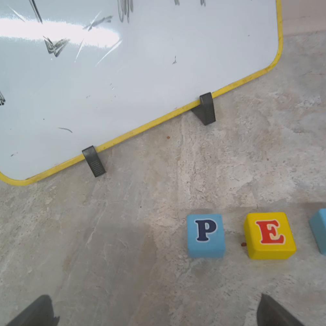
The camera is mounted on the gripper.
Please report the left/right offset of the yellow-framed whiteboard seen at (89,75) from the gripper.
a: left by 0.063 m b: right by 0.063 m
a
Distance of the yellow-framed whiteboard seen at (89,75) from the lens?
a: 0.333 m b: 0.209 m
b
